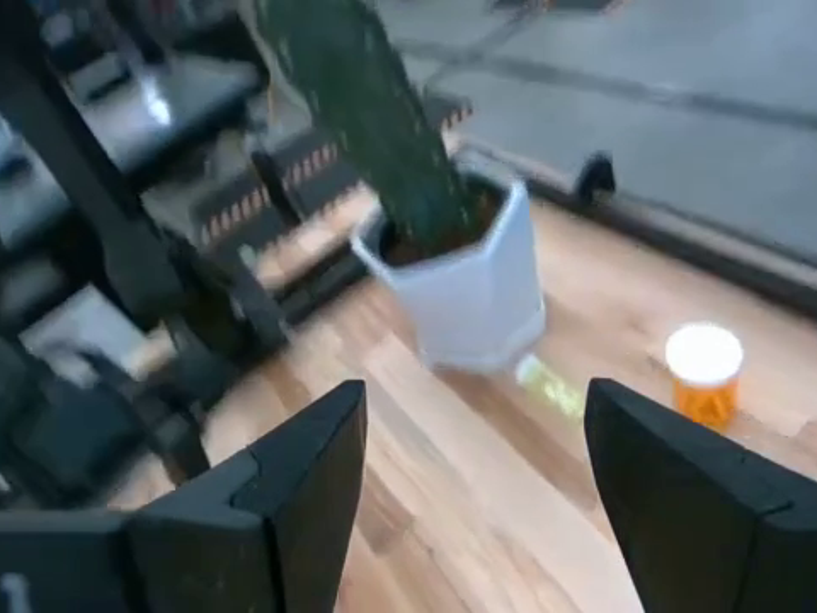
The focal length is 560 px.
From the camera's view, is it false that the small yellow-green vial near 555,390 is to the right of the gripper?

no

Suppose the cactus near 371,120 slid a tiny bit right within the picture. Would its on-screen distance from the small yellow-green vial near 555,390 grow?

no

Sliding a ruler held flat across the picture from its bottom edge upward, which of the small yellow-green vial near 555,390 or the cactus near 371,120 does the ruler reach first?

the small yellow-green vial

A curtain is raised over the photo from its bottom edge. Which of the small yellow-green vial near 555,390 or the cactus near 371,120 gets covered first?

the small yellow-green vial

